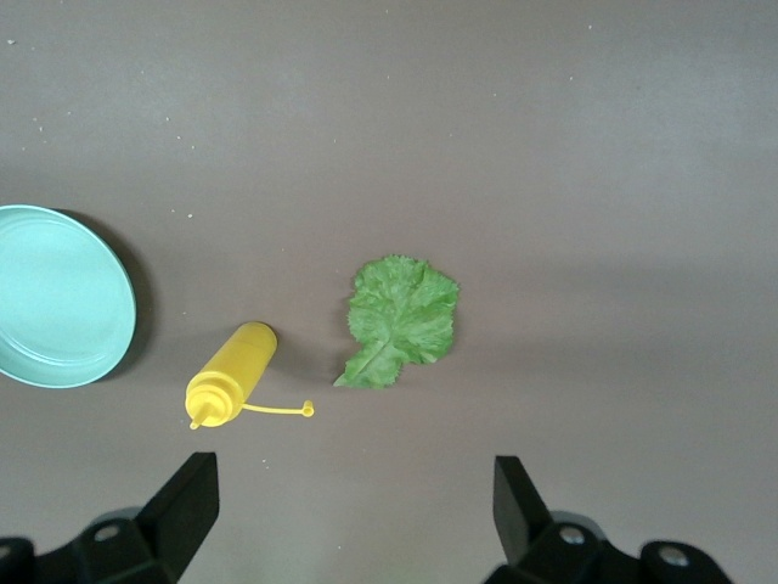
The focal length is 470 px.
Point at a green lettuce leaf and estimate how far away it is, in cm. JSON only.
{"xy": [401, 320], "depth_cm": 49.7}
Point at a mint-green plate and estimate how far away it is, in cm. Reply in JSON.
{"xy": [55, 299], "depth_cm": 50.9}
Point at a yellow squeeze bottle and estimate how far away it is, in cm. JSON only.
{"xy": [230, 376], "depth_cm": 39.1}
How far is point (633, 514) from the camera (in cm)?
57.1
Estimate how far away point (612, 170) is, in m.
0.467
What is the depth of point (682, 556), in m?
0.094
